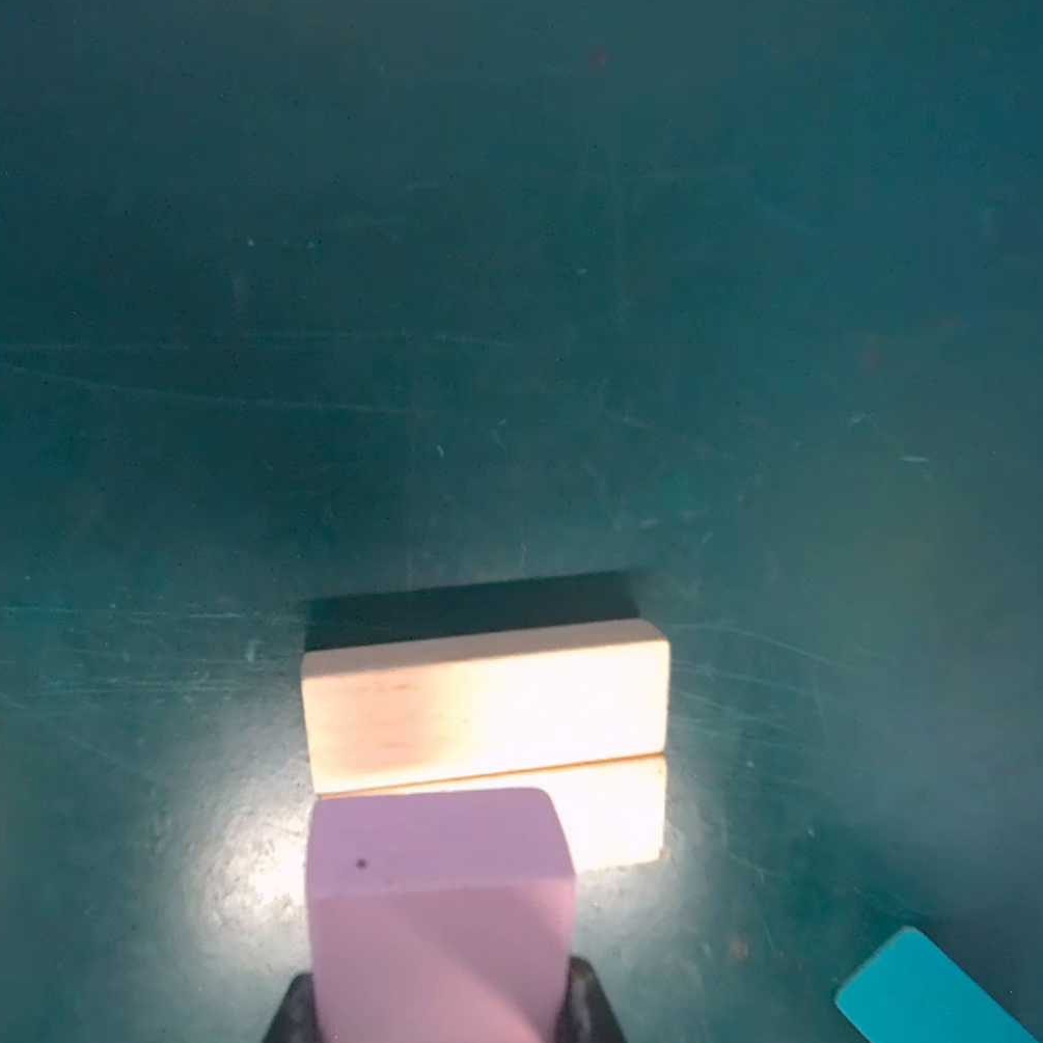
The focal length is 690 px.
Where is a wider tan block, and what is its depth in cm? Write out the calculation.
Position in the image: (435, 709)
Edge pixels: (307, 724), (667, 684)
Apparent size = sqrt((667 - 307)^2 + (724 - 684)^2) = 362 px
Actual size: about 7.5 cm
Distance from the camera = focal length * actual size / apparent size = 690 * 7.5 / 362 = 14.3 cm
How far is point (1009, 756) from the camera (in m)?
0.179
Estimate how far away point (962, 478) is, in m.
0.157
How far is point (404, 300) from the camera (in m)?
0.134
